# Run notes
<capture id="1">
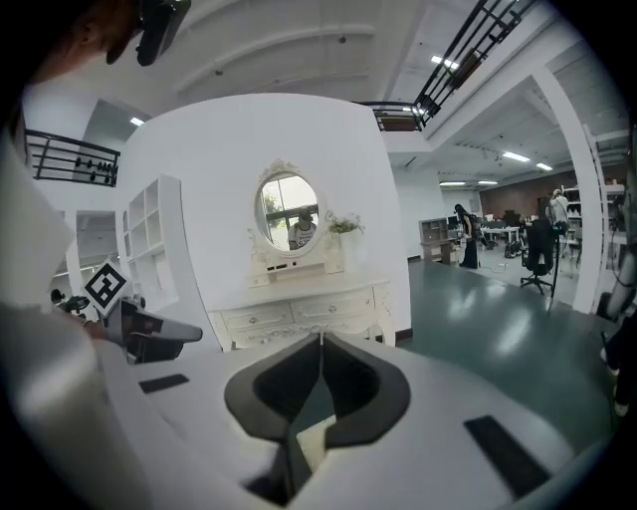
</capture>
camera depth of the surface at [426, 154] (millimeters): 2281
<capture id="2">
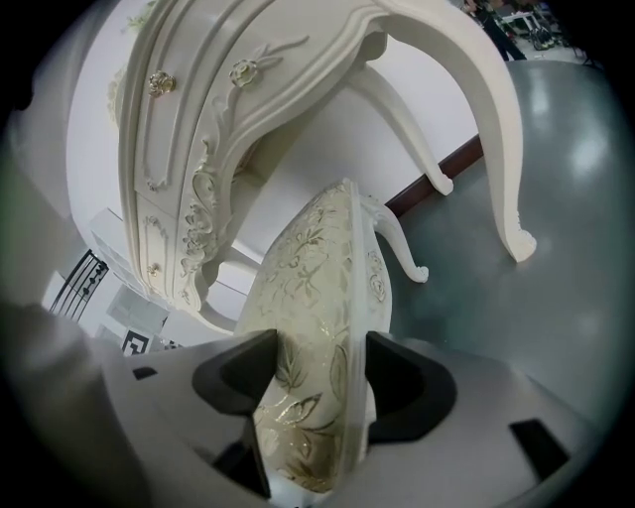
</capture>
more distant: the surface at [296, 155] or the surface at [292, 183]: surface at [292, 183]
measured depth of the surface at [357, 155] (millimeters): 497
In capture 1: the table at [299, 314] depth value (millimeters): 695
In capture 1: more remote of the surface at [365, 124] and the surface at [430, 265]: surface at [430, 265]
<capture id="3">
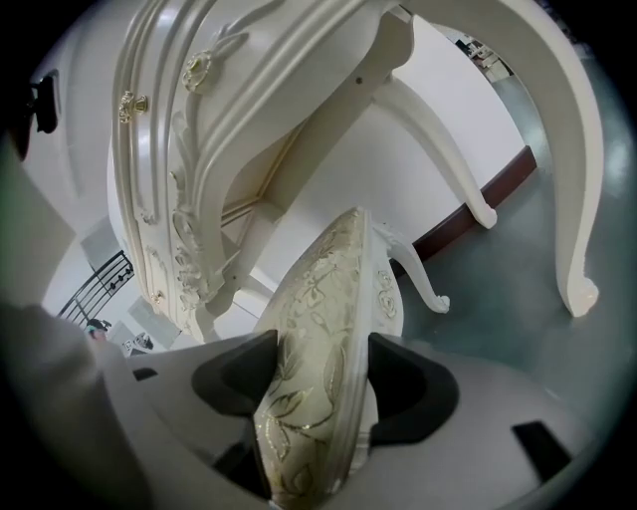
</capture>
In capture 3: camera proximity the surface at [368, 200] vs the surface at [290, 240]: surface at [368, 200]
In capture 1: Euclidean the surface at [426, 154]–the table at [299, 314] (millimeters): 3573
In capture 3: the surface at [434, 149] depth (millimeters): 311
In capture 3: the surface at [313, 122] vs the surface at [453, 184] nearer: surface at [313, 122]
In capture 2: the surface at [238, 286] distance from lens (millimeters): 1246
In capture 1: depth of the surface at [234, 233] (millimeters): 1041
